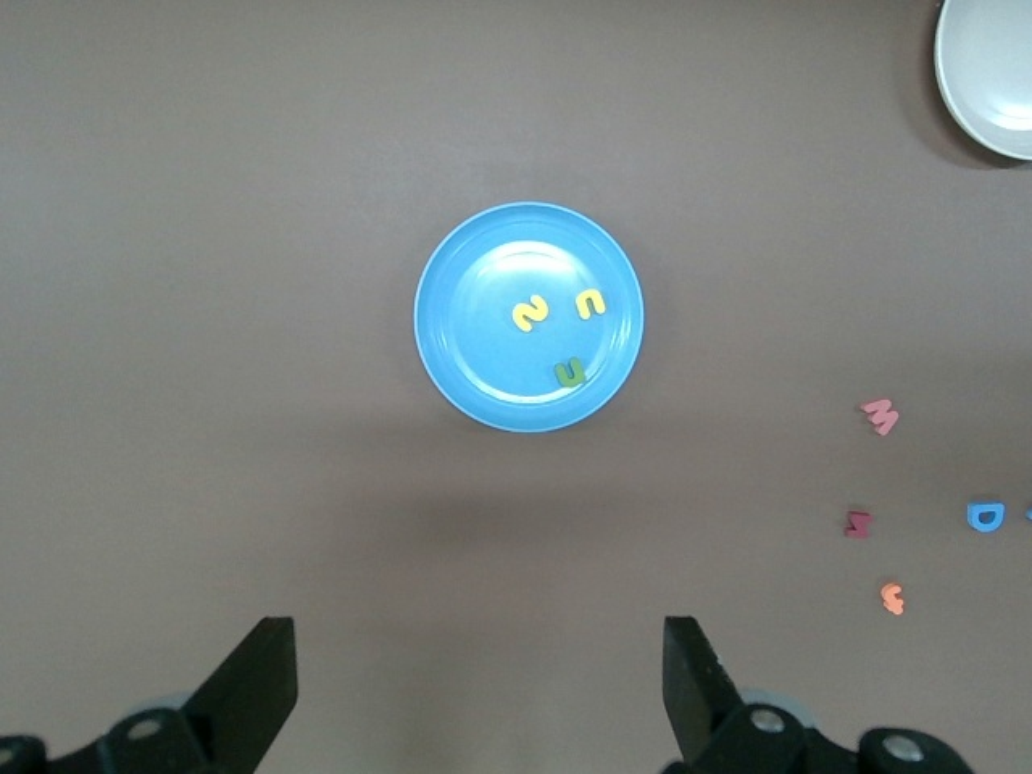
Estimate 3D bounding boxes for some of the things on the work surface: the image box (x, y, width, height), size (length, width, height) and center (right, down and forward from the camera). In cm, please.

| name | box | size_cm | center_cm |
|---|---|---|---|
| blue plate | [414, 202, 229, 230] | [19.3, 19.3, 2.0] | [1.2, -6.0, 55.3] |

